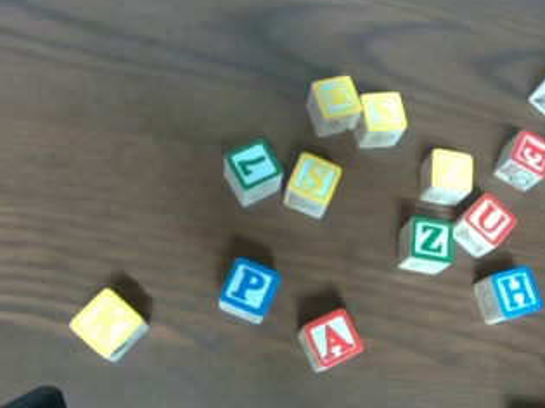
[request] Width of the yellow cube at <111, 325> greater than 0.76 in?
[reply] Yes.
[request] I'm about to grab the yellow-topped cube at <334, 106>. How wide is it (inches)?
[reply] About 1.5 in.
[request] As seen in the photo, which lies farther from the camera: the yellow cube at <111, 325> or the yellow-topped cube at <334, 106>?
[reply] The yellow-topped cube.
